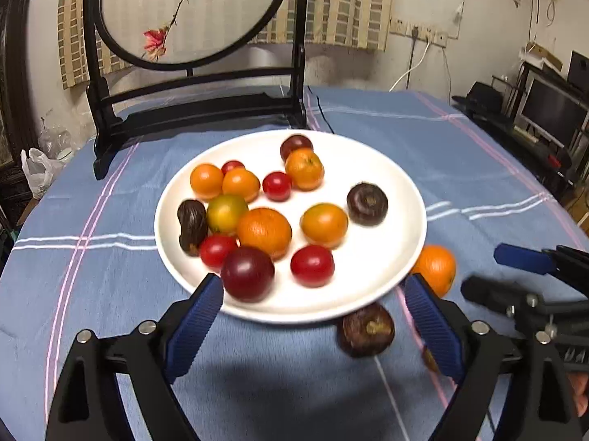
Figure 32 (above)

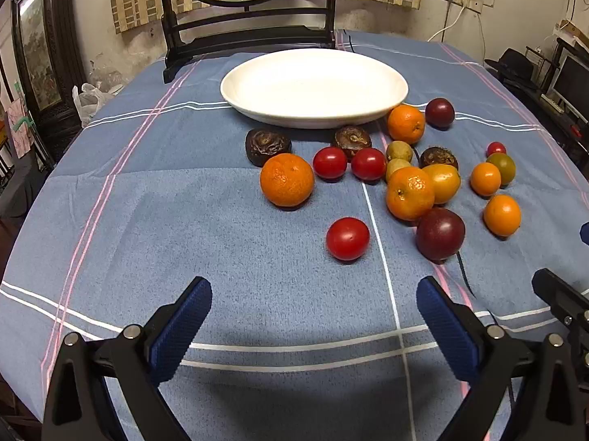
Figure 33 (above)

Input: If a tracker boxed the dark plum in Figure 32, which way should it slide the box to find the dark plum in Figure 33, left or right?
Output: Right.
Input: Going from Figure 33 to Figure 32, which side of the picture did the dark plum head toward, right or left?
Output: Left.
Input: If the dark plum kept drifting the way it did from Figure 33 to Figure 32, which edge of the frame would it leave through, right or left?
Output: Left.
